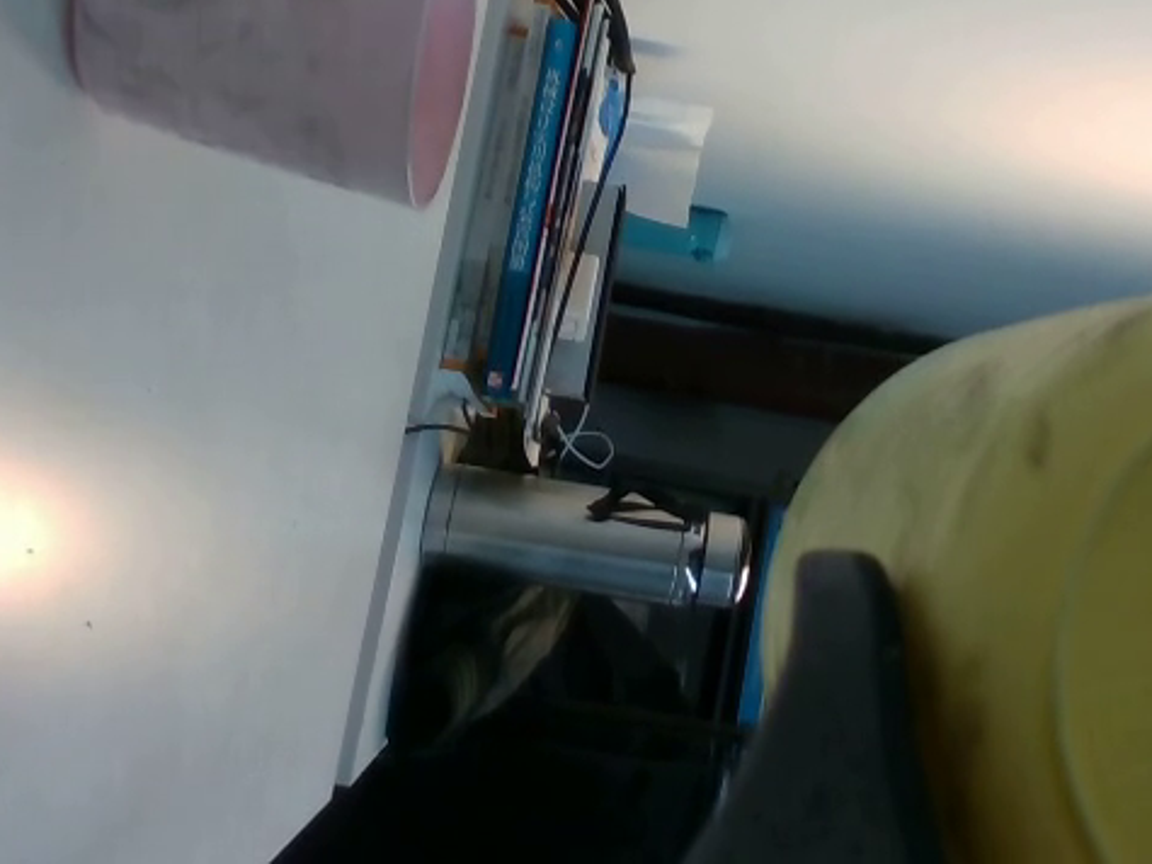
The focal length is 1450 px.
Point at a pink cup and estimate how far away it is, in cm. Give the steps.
Location: (282, 27)
Endpoints: (73, 5), (469, 61)
Size in pixels = sqrt((469 - 73)^2 + (61 - 5)^2) = 400 px
Actual size: about 10.0 cm
Depth = focal length * actual size / size in pixels = 1450 * 10.0 / 400 = 36.2 cm
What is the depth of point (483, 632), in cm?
102.9
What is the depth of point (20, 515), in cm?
37.2
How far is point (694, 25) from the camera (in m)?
1.082
